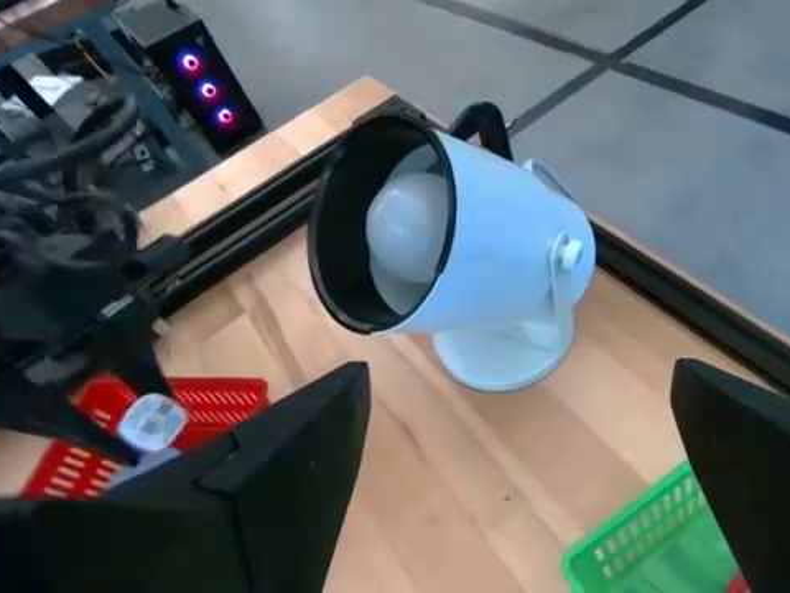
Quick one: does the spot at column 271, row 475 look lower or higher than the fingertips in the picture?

The spot at column 271, row 475 is lower in the picture.

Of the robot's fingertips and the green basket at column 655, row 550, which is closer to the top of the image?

The robot's fingertips are closer to the top edge than the green basket at column 655, row 550.

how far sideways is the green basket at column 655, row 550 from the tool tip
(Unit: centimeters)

8.6 cm to the right, approximately.

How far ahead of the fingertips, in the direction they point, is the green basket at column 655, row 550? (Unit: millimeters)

I'd say 123 mm.

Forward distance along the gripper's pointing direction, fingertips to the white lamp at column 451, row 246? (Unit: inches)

5.0 in more.

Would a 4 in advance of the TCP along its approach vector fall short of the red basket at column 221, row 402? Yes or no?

yes

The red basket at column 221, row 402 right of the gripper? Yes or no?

no

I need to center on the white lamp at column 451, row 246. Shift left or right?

From what I can see, left.

